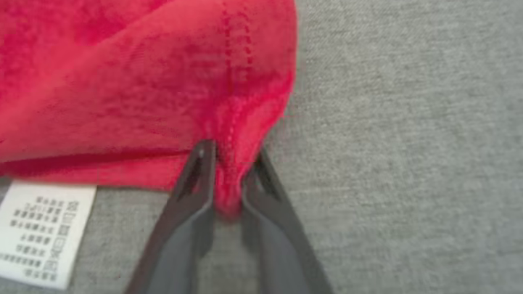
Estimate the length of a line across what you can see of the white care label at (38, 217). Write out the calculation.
Physical span ≈ 2.4 cm
Edge pixels: (20, 280), (48, 184)
Span in pixels = √((48 - 20)² + (280 - 184)²) = 100 px
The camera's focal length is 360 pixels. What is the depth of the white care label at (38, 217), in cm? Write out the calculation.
Distance from the camera = focal length · physical span / span in pixels = 360 · 2.4 / 100 = 8.6 cm
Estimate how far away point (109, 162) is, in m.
0.099
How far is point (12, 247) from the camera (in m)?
0.090
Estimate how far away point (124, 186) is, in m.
0.097
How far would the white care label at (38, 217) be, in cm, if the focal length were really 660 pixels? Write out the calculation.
Distance from the camera = focal length · physical span / span in pixels = 660 · 2.4 / 100 = 15.8 cm
